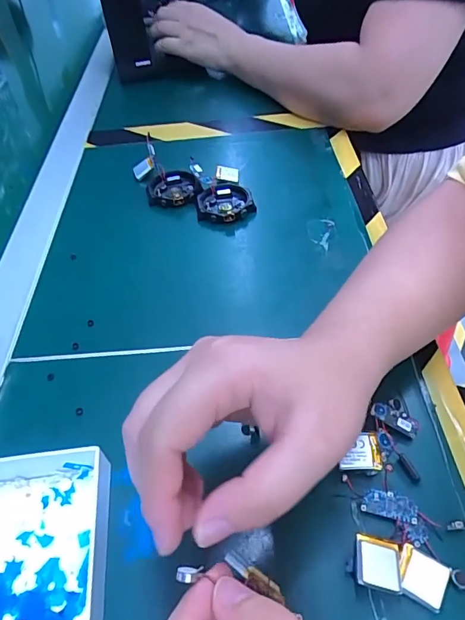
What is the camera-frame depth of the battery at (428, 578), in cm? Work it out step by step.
Edges: (405, 543), (438, 612)
Real size parallel to the image plane ≈ 3.7 cm
Apparent size = √((438 - 405)² + (612 - 543)²) = 76 px
Focal length ≈ 430 px
Depth = focal length · real size / apparent size = 430 · 3.7 / 76 = 20.9 cm
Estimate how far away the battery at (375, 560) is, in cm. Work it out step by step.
Edges: (357, 534), (399, 593)
Real size parallel to the image plane ≈ 3.5 cm
Apparent size = √((399 - 357)² + (593 - 534)²) = 72 px
Depth = focal length · real size / apparent size = 430 · 3.5 / 72 = 20.9 cm
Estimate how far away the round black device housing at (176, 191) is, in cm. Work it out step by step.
Edges: (146, 188), (200, 188)
Real size parallel to the image plane ≈ 5.4 cm
Apparent size = 200 - 146 = 54 px
Depth = focal length · real size / apparent size = 430 · 5.4 / 54 = 43.0 cm
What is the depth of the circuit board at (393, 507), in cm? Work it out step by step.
Edges: (361, 499), (419, 516)
Real size parallel to the image plane ≈ 3.2 cm
Apparent size = √((419 - 361)² + (516 - 499)²) = 60 px
Depth = focal length · real size / apparent size = 430 · 3.2 / 60 = 22.9 cm
